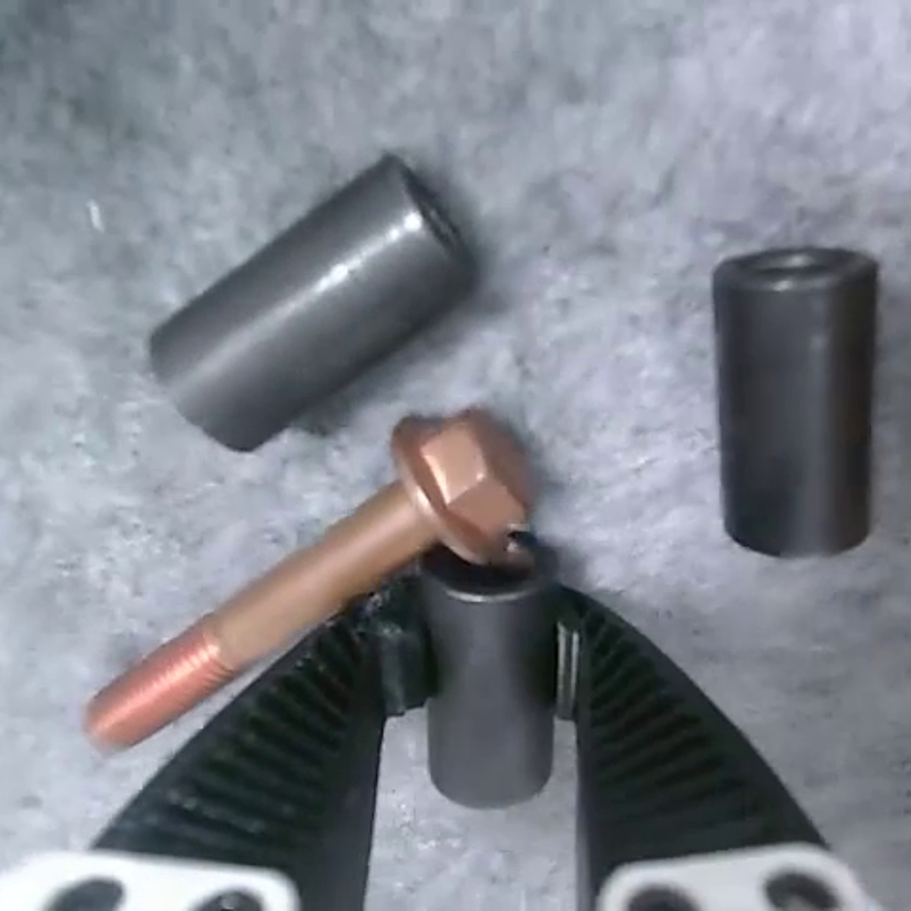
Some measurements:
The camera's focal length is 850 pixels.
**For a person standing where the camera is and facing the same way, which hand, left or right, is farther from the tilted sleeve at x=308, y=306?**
Right.

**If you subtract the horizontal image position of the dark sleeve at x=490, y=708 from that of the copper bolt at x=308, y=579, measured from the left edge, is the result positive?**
No.

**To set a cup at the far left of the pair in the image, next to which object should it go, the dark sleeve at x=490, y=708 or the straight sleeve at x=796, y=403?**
The dark sleeve.

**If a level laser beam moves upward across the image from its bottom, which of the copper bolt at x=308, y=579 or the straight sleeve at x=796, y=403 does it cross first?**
The copper bolt.

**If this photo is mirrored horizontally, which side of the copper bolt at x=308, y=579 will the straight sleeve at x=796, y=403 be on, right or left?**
Left.

